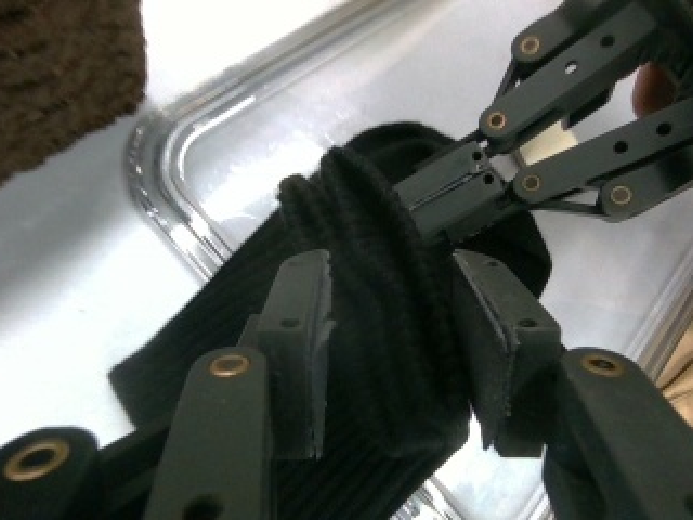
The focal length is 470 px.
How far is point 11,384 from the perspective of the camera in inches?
5.01

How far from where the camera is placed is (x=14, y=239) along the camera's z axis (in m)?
0.136

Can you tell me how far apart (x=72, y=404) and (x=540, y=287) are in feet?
0.527

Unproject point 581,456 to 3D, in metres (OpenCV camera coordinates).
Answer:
(0.032, 0.026, 0.063)

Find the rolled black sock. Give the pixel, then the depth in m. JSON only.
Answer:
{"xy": [373, 284], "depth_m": 0.103}

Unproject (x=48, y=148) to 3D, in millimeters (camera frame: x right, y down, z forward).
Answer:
(-88, -33, 138)

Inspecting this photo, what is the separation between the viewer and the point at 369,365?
101mm

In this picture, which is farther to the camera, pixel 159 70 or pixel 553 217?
pixel 553 217

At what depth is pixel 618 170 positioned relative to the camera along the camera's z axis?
123 millimetres

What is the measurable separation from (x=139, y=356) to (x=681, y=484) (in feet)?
0.398

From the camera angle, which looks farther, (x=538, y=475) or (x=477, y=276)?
(x=538, y=475)

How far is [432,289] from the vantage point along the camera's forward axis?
10.0cm

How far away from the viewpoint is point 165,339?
0.127 metres

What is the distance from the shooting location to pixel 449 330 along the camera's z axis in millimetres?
96

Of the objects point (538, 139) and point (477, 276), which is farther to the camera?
point (538, 139)

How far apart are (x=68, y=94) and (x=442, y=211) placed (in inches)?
4.28

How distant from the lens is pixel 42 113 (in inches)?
4.93

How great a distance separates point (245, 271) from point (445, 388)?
2.64 inches
